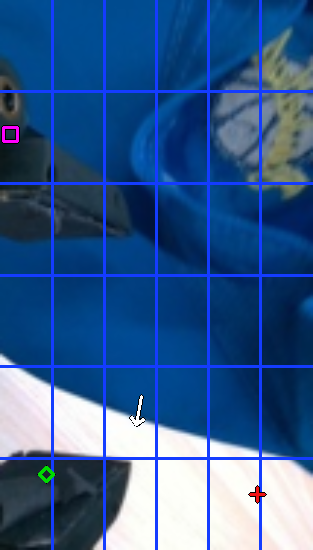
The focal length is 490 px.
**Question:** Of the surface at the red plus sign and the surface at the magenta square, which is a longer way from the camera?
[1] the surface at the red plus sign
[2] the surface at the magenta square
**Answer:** [1] the surface at the red plus sign

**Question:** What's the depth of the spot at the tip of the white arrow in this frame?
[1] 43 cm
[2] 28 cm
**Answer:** [2] 28 cm

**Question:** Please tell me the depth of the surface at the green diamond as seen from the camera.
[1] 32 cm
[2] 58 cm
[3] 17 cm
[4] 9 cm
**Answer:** [4] 9 cm

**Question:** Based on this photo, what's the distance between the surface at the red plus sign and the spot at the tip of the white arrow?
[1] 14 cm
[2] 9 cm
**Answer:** [1] 14 cm

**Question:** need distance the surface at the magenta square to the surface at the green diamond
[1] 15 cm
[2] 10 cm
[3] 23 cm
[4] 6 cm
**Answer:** [4] 6 cm

